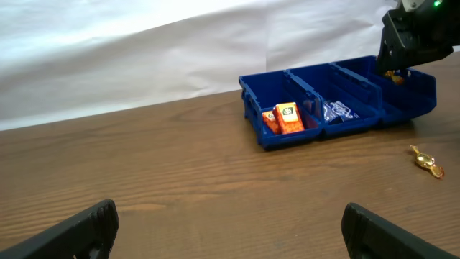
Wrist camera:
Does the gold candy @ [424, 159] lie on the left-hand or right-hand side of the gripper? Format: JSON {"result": "right"}
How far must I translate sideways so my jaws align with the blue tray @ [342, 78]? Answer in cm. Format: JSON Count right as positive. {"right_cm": 20.1}
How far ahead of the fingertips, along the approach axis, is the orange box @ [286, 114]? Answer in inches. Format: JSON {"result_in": 11.8}
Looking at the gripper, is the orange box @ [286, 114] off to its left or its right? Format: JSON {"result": "right"}
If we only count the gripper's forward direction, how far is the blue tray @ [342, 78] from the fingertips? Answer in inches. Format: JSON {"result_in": 15.2}
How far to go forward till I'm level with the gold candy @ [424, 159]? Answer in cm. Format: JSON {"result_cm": 21.7}
